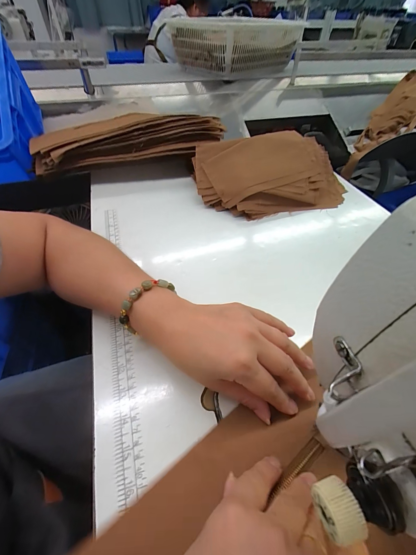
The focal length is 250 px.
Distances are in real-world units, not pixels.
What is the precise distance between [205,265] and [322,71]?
40.37 inches

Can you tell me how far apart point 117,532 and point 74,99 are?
94.5cm

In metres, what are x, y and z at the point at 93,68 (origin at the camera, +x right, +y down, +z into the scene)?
(-0.333, -0.604, 0.709)

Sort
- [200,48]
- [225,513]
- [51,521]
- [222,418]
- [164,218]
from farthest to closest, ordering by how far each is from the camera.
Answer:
[200,48]
[164,218]
[51,521]
[222,418]
[225,513]

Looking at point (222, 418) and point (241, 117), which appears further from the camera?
point (241, 117)

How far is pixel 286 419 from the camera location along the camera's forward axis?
0.232 meters

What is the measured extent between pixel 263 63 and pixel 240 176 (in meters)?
0.734

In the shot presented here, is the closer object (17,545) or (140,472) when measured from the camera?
(140,472)

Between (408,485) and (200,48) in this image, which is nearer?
(408,485)

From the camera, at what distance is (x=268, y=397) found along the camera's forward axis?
0.695 ft

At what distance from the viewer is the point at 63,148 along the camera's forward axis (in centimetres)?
45.5

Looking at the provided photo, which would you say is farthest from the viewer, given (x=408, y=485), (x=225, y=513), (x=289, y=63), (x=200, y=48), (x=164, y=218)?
(x=289, y=63)

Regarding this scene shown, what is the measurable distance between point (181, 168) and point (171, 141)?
102 mm

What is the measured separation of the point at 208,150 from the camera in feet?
1.544

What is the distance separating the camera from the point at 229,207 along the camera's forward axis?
443mm

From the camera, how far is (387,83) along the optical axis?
0.976 metres

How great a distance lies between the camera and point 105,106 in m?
0.701

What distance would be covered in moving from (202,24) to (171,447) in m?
1.211

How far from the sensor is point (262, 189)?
1.419ft

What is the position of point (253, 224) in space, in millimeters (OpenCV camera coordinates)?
(82, -95, 437)

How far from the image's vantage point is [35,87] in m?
0.686

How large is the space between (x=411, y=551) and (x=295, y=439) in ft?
0.316

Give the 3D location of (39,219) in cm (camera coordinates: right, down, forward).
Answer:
(-20.3, -7.0, 29.5)
